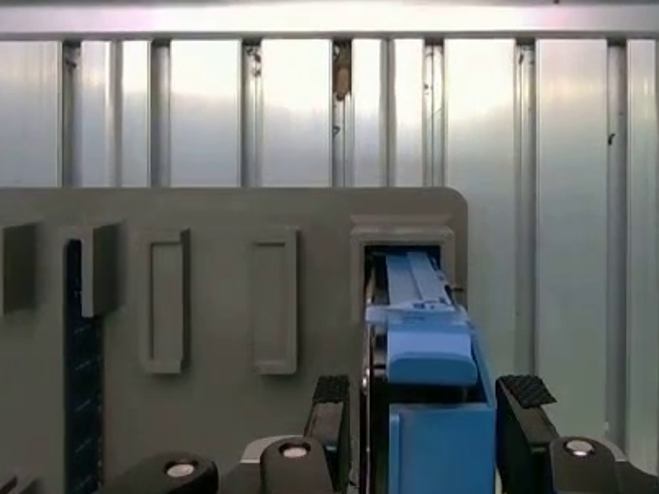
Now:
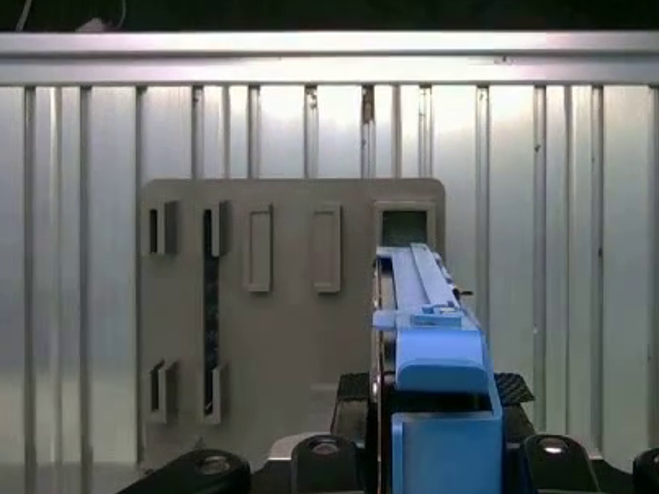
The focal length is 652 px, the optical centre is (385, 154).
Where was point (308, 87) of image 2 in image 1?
[247, 42]
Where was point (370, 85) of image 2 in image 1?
[346, 39]
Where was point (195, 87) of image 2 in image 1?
[68, 43]
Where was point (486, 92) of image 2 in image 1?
[530, 51]
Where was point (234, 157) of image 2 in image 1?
[129, 155]
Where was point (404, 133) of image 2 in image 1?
[401, 116]
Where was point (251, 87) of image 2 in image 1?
[155, 43]
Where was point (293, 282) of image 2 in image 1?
[221, 355]
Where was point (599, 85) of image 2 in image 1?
out of view
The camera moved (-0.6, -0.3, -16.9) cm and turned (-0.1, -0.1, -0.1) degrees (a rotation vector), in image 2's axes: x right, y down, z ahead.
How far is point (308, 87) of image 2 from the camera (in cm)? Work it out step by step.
In image 1: (247, 42)
Lens distortion: small
Without the rotation = (247, 42) rotated by (0.1, 0.1, 0.1) degrees = (248, 41)
Disparity in x = 248 - 308 = -60 px
Pixels from centre = 248 - 385 = -137 px
Depth = (focal length * move right - pixels from centre * move ahead) / disparity = (652 * (-0.6) - (-137) * (-16.9)) / (-60) = (-391.2 - 2315.3) / (-60) = -2706.5 / (-60) = 45.1 cm
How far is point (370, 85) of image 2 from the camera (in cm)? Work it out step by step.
In image 1: (346, 39)
Lens distortion: small
Without the rotation = (346, 39) rotated by (0.1, 0.1, 0.1) degrees = (347, 38)
Disparity in y = 38 - 85 = -47 px
Pixels from centre = 38 - 154 = -116 px
Depth = (focal length * move down - pixels from centre * move ahead) / disparity = (652 * (-0.3) - (-116) * (-16.9)) / (-47) = (-195.6 - 1960.4) / (-47) = -2156 / (-47) = 45.9 cm
